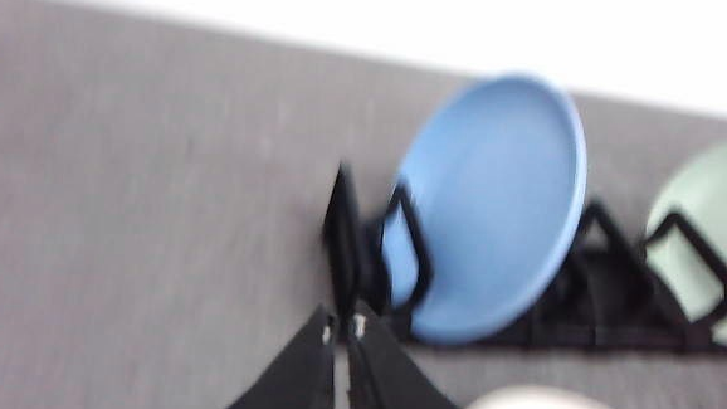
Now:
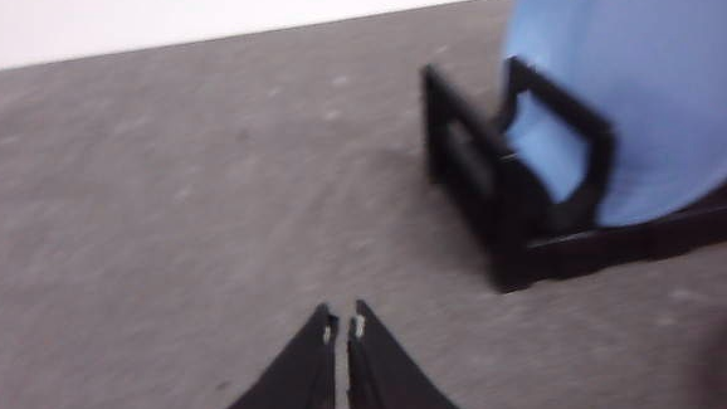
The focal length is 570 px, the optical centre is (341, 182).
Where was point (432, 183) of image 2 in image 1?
[321, 242]
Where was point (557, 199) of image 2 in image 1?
[393, 294]
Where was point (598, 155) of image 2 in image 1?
[421, 283]
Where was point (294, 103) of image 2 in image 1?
[239, 127]
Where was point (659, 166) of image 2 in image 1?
[457, 298]
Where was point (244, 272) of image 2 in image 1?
[166, 278]
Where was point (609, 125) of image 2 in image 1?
[433, 269]
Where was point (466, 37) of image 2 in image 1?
[392, 106]
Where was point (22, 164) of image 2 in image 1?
out of view
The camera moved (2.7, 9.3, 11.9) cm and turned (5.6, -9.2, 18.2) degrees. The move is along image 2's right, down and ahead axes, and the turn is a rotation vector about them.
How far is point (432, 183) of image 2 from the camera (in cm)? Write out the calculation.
In image 1: (321, 242)
Lens distortion: small
With the camera's turn undone = (321, 242) rotated by (-5.6, 9.2, -18.2) degrees = (441, 288)
Shift in y = 288 − 183 = 105 px
Pixels from centre = 288 − 182 = 106 px
Depth = (focal length × move down − pixels from centre × move ahead) ÷ shift = (570 × 9.3 − 106 × 11.9) ÷ 105 = (5301 − 1261.4) ÷ 105 = 4039.6 ÷ 105 = 38.5 cm
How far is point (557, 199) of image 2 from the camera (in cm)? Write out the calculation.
In image 1: (393, 294)
Lens distortion: small
With the camera's turn undone = (393, 294) rotated by (-5.6, 9.2, -18.2) degrees = (532, 319)
Shift in y = 319 − 199 = 120 px
Pixels from centre = 319 − 182 = 137 px
Depth = (focal length × move down − pixels from centre × move ahead) ÷ shift = (570 × 9.3 − 137 × 11.9) ÷ 120 = (5301 − 1630.3) ÷ 120 = 3670.7 ÷ 120 = 30.6 cm
